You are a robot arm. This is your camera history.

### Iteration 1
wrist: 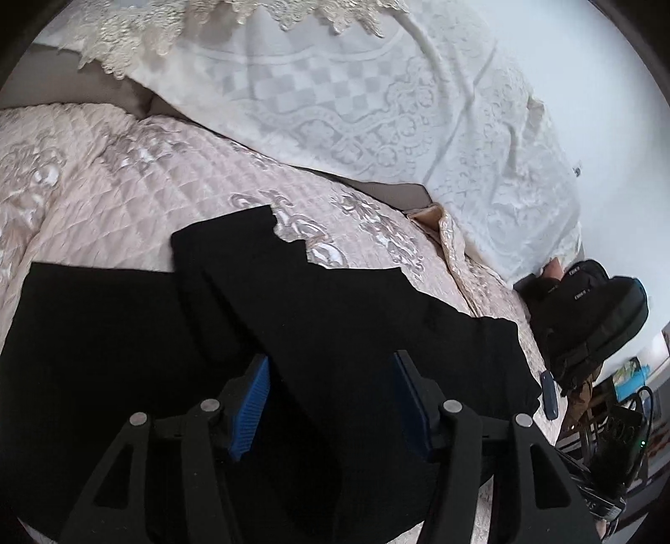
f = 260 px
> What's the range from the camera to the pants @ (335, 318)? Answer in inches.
7.3 in.
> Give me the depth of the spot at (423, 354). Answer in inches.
8.5 in.
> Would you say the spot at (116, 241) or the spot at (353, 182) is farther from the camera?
The spot at (353, 182).
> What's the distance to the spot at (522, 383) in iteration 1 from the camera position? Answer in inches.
11.7 in.

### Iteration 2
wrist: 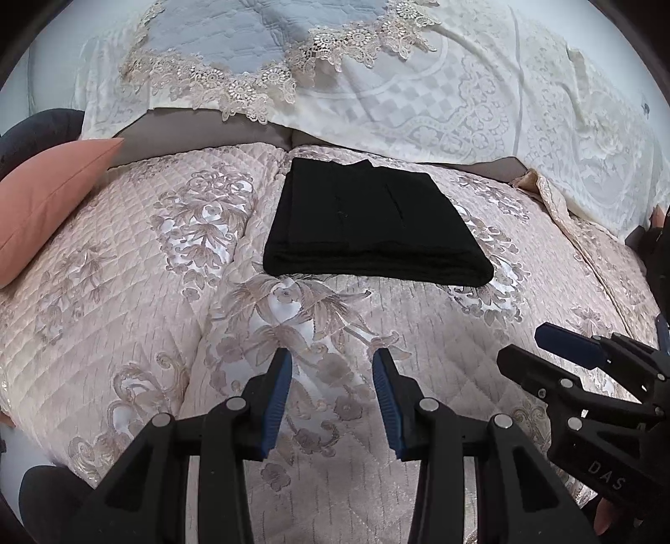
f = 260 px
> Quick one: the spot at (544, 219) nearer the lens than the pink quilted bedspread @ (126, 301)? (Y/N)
N.
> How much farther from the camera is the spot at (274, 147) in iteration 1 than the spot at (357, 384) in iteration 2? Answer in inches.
6.2 in.
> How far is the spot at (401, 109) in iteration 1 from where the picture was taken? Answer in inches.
12.8 in.
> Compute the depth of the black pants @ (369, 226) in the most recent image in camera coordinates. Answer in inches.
8.9 in.
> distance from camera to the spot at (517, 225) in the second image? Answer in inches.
12.7 in.
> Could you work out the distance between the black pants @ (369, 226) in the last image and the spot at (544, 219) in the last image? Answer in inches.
16.2 in.
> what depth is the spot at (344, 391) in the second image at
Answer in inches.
6.0 in.
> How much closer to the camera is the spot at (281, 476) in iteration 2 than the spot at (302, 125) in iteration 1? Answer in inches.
7.5 in.
